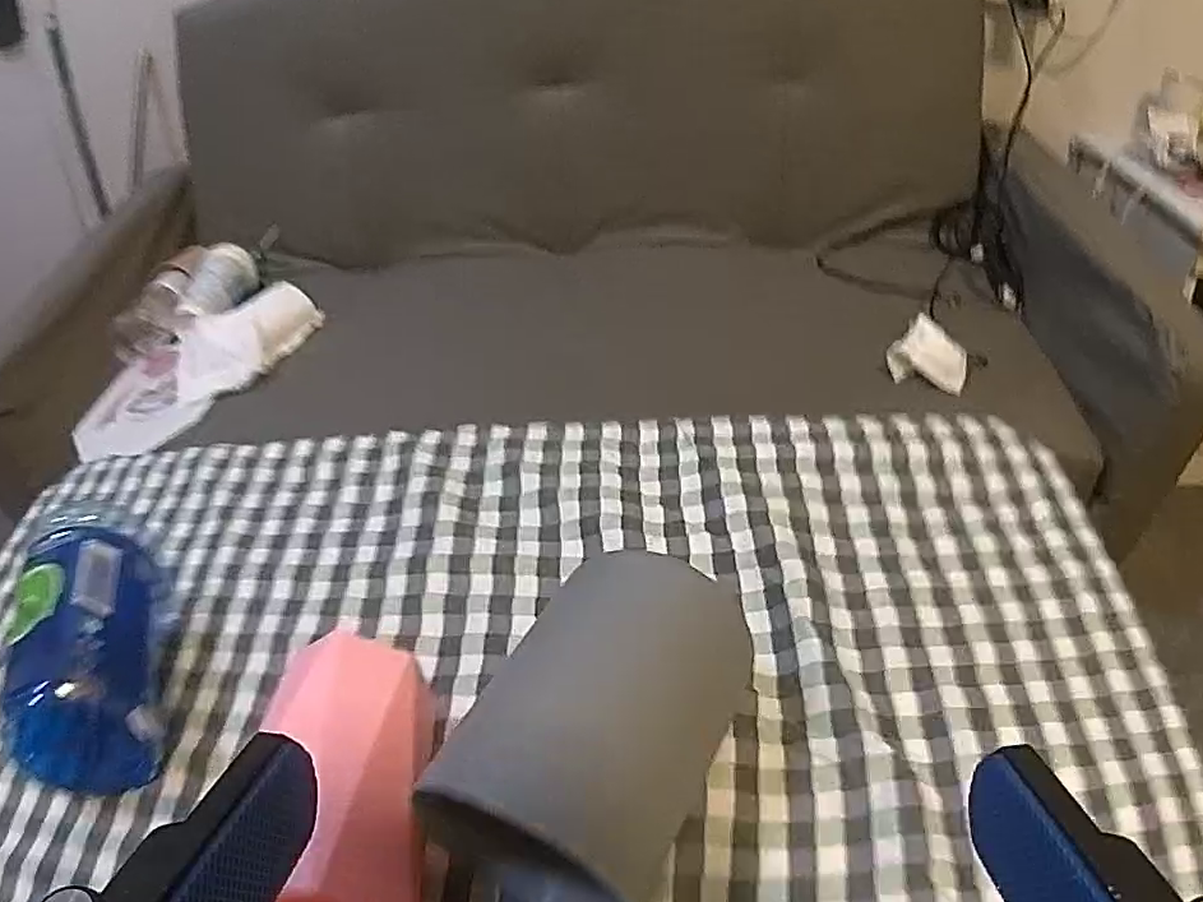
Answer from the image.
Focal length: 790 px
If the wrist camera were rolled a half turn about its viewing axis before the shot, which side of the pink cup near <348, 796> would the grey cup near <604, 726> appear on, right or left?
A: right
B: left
B
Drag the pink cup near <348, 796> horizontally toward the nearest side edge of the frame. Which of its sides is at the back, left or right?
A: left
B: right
B
